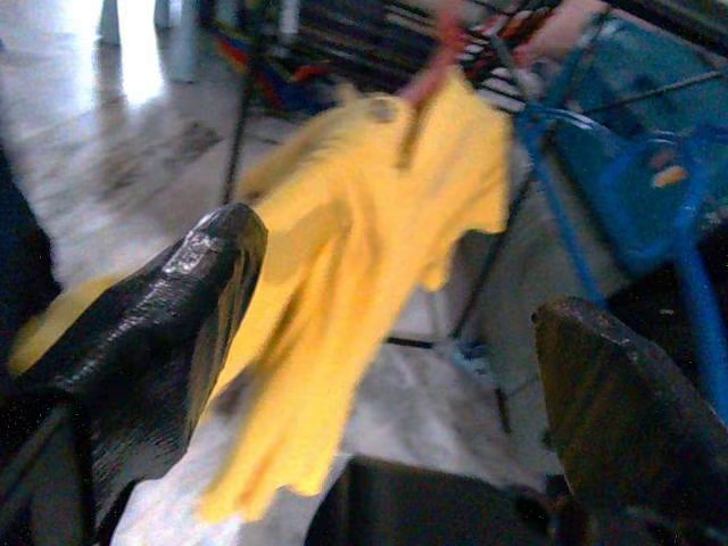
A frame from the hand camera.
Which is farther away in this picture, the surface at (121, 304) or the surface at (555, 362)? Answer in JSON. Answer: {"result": "surface at (555, 362)"}
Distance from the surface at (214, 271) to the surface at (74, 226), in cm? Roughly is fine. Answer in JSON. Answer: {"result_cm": 101}
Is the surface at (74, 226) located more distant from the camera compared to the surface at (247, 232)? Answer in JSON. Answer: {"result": true}
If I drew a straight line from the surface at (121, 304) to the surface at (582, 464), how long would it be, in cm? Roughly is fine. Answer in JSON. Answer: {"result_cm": 8}
